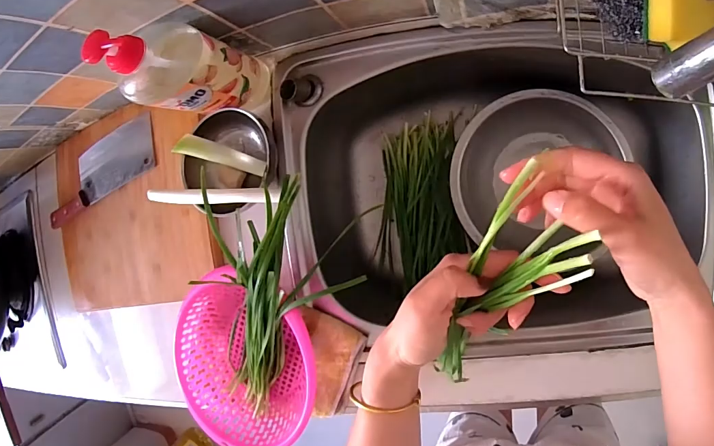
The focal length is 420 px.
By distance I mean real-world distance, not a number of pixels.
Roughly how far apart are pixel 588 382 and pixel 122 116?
78.7 cm

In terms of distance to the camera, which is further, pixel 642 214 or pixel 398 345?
pixel 398 345

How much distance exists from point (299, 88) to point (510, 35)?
24.9 cm

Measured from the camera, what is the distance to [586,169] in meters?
0.238

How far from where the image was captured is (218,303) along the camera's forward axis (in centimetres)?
54.0

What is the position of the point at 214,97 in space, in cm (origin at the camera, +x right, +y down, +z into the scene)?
(-16.6, -14.6, 44.6)

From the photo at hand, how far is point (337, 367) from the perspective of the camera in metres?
0.517

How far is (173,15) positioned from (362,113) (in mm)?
347

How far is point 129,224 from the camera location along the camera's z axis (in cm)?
59.0

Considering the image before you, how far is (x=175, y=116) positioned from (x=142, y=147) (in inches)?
2.84

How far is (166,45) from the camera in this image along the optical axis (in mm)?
381

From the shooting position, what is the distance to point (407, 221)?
0.630m

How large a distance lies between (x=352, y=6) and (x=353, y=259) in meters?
0.394

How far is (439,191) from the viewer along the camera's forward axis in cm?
61.7

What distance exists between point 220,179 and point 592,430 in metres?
0.633

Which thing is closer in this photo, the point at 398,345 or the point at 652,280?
the point at 652,280

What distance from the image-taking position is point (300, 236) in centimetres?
52.7

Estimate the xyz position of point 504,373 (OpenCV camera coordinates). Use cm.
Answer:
(18.2, 18.7, 47.8)

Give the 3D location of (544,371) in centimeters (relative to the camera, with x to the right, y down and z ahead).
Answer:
(23.2, 18.4, 46.3)

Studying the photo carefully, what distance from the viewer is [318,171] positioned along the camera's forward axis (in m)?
0.682
